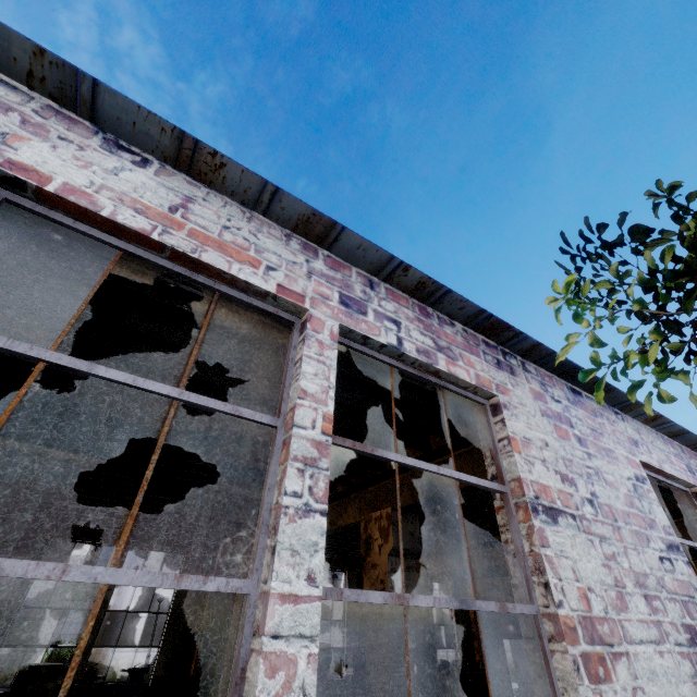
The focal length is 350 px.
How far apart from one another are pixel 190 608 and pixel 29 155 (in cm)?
1310

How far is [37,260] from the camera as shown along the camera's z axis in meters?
2.76

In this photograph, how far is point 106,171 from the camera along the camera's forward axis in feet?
6.74

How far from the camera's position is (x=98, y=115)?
216 cm

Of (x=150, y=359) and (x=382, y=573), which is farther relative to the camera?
(x=382, y=573)

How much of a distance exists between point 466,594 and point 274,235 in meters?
19.7

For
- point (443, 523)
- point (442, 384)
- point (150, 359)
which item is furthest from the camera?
point (443, 523)

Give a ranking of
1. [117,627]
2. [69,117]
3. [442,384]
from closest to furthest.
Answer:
[69,117] → [442,384] → [117,627]

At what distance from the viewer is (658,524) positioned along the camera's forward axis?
3662 mm

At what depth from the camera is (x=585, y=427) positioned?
391cm

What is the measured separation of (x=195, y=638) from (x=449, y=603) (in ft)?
40.4

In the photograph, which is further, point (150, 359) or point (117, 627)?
point (117, 627)

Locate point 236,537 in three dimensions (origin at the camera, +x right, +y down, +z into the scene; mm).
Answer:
(-3458, 5854, 10797)

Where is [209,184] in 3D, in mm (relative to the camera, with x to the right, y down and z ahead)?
(-987, -1165, 2477)

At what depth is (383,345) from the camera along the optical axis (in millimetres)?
2697

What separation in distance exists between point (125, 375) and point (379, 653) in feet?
16.7

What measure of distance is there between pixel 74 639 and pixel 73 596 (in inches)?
273

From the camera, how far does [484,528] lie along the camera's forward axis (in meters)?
7.38

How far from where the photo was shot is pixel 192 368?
366cm

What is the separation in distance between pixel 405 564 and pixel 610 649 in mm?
3253

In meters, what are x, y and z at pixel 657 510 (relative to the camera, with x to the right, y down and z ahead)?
(3.39, 1.77, 3.82)

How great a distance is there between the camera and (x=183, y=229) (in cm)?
215

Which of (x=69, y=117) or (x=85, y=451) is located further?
(x=85, y=451)
